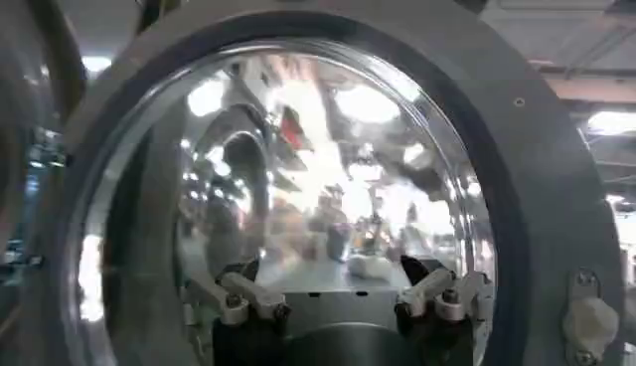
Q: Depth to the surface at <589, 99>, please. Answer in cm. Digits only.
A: 473.7
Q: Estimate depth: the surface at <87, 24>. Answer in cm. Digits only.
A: 39.3
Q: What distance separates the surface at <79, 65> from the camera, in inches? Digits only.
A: 15.2
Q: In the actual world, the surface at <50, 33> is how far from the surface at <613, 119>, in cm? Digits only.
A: 632.5
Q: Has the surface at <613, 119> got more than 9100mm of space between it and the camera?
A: no
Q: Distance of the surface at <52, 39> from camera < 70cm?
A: yes
